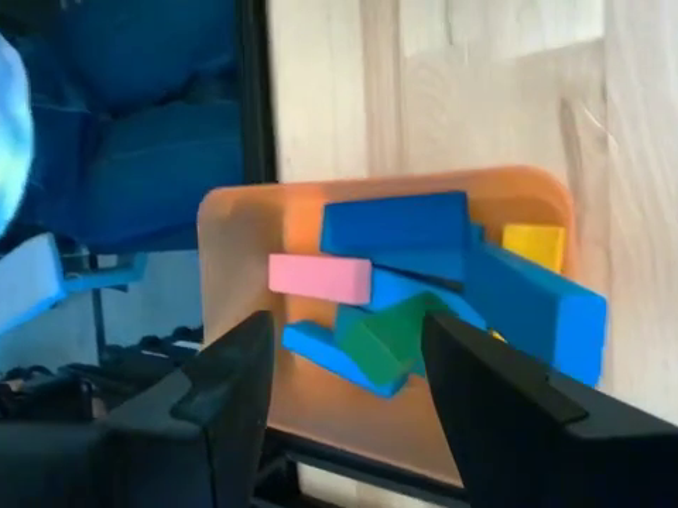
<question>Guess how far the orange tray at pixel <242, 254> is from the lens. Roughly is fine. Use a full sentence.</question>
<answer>From the viewpoint of this photo, the orange tray at pixel <242, 254> is 27 centimeters away.</answer>
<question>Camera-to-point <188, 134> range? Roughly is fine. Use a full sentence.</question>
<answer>Point <188, 134> has a depth from the camera of 68 centimeters.</answer>
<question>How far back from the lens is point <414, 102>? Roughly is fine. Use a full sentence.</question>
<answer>The distance from the camera to point <414, 102> is 25 centimeters.</answer>
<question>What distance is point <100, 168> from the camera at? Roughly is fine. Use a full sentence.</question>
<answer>Point <100, 168> is at a depth of 73 centimeters.</answer>
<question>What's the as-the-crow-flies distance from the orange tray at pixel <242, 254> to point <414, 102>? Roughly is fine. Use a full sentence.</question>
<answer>The real-world distance between the orange tray at pixel <242, 254> and point <414, 102> is approximately 13 centimeters.</answer>
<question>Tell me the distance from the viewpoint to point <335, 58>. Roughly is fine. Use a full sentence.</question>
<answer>The depth of point <335, 58> is 27 centimeters.</answer>
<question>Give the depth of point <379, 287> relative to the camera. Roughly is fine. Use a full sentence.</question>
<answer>Point <379, 287> lies at roughly 25 centimeters from the camera.</answer>
